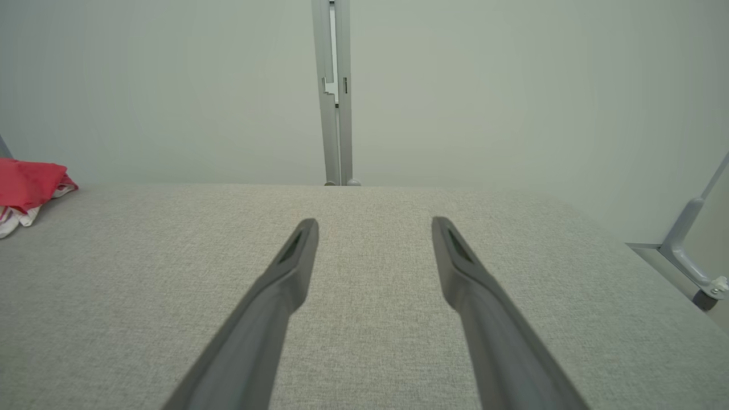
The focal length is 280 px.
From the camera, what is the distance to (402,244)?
0.324m

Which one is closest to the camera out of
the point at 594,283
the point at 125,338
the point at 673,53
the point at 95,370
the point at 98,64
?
the point at 95,370

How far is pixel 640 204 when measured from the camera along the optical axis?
0.749m

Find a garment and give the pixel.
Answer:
(25,188)

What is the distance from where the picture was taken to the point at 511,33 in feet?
1.936

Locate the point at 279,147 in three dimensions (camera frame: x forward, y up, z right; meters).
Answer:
(0.747, 0.147, -0.223)

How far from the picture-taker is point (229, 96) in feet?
2.262

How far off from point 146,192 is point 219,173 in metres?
0.355

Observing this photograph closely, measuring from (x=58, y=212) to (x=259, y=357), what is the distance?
52.7 centimetres

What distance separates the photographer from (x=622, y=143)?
2.213 feet

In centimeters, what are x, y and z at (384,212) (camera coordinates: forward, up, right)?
(39.0, -1.3, 2.9)

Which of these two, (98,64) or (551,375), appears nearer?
(551,375)

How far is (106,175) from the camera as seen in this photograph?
2.669ft

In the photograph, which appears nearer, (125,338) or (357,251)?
(125,338)

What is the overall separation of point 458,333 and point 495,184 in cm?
62.5

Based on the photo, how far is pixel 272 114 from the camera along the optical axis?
0.707 m

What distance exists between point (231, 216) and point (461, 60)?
0.577 m

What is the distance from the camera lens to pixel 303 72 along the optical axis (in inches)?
25.83
